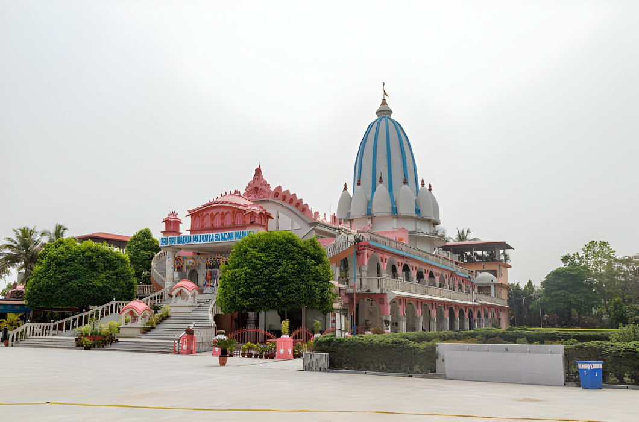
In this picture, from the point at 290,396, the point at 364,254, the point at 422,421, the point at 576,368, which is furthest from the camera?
the point at 364,254

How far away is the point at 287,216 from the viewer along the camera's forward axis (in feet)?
132

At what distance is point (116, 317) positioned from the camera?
110 ft

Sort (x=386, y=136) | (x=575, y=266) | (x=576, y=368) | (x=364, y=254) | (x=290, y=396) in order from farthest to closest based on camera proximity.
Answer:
1. (x=575, y=266)
2. (x=386, y=136)
3. (x=364, y=254)
4. (x=576, y=368)
5. (x=290, y=396)

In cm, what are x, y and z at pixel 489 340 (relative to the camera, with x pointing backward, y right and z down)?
(-2744, 856, 650)

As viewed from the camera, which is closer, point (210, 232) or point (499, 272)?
point (210, 232)

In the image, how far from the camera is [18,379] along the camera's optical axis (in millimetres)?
14242

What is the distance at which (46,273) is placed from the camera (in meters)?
34.8

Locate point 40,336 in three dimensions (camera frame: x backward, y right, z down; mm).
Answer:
(-31125, -15940, 7171)

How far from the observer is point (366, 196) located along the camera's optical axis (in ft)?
188

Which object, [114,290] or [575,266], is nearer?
[114,290]

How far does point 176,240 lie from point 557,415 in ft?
101

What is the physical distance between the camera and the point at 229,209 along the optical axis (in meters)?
36.2

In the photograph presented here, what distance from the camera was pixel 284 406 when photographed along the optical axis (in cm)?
997

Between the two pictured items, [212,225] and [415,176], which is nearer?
[212,225]

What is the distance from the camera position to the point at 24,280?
162 feet

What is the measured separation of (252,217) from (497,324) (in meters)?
40.5

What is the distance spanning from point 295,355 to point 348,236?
39.0 feet

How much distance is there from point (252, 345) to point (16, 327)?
62.0ft

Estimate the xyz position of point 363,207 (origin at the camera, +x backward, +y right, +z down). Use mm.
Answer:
(-56594, 4534, -344)

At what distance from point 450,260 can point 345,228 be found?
658 inches

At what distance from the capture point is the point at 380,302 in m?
34.2

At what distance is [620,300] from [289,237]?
44.6 meters
